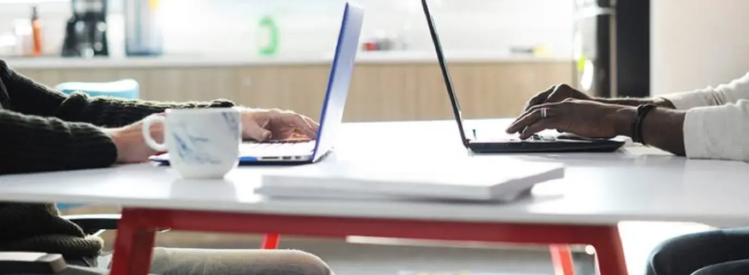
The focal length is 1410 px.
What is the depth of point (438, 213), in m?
1.447
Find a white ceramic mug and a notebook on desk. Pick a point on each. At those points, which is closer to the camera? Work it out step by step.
White ceramic mug: pixel (199, 140), depth ≈ 163.9 cm
Notebook on desk: pixel (413, 181), depth ≈ 148.5 cm
Compare the depths: 148.5 < 163.9
Closer: notebook on desk
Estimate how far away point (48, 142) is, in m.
1.757
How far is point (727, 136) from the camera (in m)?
1.874
